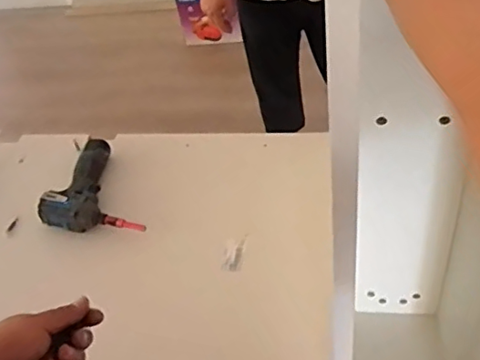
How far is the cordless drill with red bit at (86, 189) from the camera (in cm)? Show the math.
Opposite edges: (45, 224), (141, 224)
Physical size ~ 18.4 cm
Apparent size = 141 - 45 = 96 px
Focal length ~ 560 px
Distance = focal length * physical size / apparent size = 560 * 18.4 / 96 = 107.3 cm
